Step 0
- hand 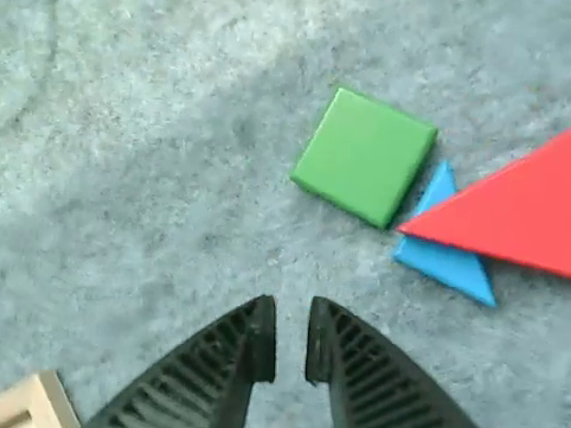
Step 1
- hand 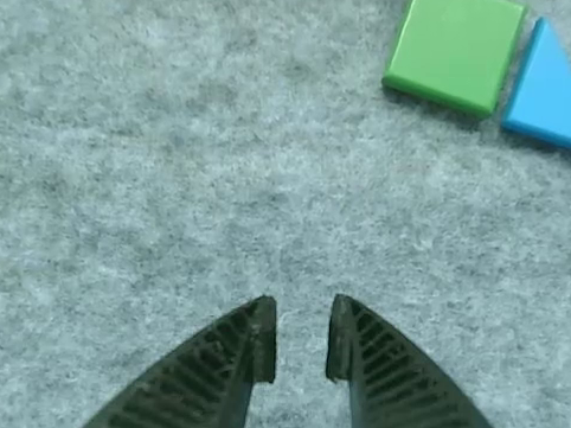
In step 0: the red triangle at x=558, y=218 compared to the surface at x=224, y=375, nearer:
The surface at x=224, y=375
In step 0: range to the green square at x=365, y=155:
169 millimeters
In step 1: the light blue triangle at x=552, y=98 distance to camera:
163 millimeters
